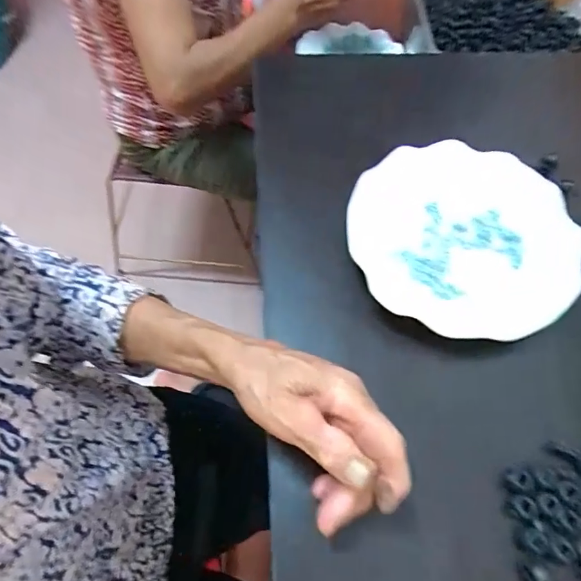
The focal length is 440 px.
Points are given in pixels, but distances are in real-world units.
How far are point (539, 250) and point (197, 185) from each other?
0.662 m

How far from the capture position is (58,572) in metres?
0.259

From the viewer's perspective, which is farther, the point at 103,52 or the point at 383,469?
the point at 103,52

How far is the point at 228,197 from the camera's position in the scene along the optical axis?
889 millimetres

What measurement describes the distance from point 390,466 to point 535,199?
0.274 metres

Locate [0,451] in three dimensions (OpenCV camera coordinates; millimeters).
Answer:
(-140, 78, 215)

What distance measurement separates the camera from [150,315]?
331 mm

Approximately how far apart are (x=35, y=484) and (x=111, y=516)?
0.122 metres

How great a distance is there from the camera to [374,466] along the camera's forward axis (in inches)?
10.23

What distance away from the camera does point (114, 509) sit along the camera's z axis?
13.51 inches

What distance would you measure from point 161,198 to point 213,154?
168mm

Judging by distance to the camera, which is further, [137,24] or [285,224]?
[285,224]

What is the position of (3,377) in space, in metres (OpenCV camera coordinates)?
(-0.154, 0.047, 0.240)

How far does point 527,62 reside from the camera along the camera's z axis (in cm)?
49.6

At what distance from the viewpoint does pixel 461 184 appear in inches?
15.66

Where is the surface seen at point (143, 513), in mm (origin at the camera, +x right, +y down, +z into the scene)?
(-128, 194, 383)

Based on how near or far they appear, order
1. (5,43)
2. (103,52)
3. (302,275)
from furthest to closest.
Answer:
(5,43)
(302,275)
(103,52)

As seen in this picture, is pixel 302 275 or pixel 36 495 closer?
pixel 36 495

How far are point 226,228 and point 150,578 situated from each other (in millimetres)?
723

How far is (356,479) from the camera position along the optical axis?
239 millimetres

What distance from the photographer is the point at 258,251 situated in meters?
1.017

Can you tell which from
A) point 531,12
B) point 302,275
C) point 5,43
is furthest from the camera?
point 5,43

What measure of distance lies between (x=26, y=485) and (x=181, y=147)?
27.28 inches
